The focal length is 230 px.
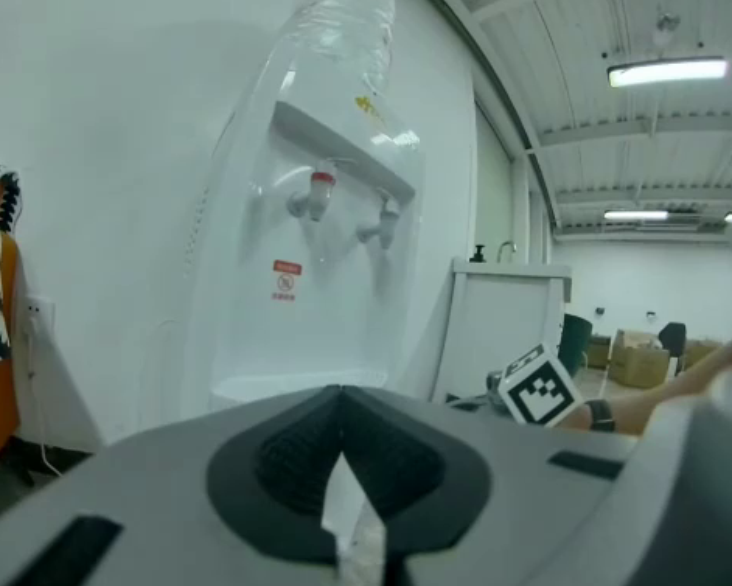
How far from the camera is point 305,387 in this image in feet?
0.811

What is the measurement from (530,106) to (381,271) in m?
3.194

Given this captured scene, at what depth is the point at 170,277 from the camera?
0.370 meters

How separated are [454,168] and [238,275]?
120.4cm

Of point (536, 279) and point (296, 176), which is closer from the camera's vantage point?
point (296, 176)

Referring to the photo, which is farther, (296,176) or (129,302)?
(129,302)

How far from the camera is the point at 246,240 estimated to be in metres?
0.209

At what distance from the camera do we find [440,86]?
0.973 m

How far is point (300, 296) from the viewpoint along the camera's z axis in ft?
0.866

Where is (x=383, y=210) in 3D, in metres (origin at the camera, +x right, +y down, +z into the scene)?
(0.023, -0.106, 0.290)

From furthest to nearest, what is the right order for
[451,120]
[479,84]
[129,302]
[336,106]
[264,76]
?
[479,84], [451,120], [129,302], [336,106], [264,76]

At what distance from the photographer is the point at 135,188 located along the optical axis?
29.9 cm

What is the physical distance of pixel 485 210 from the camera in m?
1.825

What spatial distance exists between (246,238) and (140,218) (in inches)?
13.31

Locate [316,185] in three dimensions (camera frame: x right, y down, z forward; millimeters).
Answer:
(-48, -105, 211)

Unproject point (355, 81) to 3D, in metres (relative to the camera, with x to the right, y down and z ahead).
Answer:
(-0.008, -0.278, 0.239)

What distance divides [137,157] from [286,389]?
512mm

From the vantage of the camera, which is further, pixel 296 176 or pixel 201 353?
pixel 296 176

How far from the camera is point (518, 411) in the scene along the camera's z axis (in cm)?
19.6

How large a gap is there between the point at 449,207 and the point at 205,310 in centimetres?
110.3

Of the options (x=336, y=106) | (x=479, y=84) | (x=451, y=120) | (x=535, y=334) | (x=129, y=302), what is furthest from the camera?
(x=479, y=84)

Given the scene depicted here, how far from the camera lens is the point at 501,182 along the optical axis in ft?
7.183

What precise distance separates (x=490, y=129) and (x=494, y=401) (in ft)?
9.242
